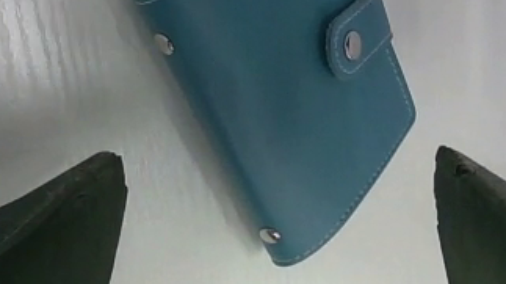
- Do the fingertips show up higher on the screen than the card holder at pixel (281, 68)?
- No.
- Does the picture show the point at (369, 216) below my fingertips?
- Yes.
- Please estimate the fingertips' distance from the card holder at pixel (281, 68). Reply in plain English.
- 41 millimetres away.
